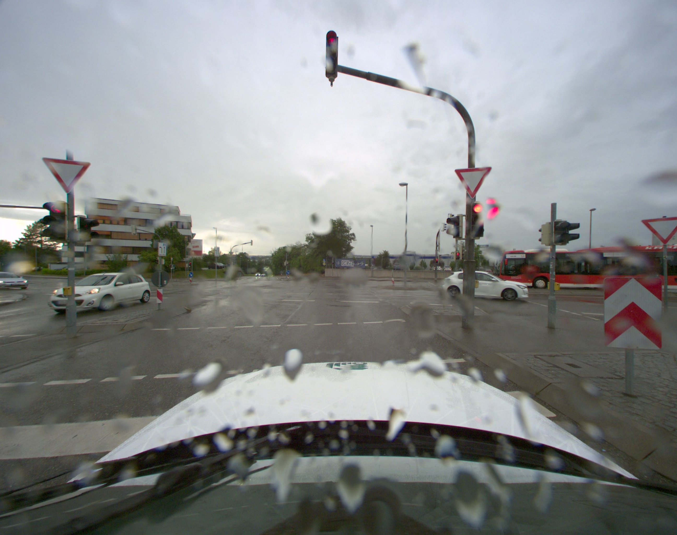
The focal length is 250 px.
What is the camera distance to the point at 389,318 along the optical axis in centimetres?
750

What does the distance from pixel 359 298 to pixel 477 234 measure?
7.41 m

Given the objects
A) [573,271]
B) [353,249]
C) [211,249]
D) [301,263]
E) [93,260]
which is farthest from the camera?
[301,263]

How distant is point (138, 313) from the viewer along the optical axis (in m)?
8.49

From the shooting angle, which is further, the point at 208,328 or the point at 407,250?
the point at 407,250

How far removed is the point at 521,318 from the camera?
7894mm

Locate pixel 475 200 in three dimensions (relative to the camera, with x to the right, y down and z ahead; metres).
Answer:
(3.30, -1.62, 6.33)

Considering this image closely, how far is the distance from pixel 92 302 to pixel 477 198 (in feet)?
47.1

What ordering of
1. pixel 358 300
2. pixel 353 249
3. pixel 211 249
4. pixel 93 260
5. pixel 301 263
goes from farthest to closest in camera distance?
pixel 301 263 → pixel 93 260 → pixel 353 249 → pixel 211 249 → pixel 358 300

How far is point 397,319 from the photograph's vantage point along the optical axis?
7315 mm

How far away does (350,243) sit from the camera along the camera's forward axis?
5234 centimetres

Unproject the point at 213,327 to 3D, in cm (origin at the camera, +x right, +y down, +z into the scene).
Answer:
(-346, 162, 674)

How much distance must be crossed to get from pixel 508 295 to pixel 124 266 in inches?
2602

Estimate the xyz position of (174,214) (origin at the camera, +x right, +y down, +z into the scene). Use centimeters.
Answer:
(-4054, -1209, 6071)

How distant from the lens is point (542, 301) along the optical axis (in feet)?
10.1

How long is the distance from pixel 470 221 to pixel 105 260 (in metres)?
72.9

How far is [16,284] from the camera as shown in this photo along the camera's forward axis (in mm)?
21128

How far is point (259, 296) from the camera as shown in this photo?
47.1 feet

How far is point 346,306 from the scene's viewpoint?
9.88m

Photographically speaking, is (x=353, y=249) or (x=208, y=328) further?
(x=353, y=249)

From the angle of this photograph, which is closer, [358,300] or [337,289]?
[358,300]

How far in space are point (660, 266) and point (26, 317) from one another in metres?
36.0

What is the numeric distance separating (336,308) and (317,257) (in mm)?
48452
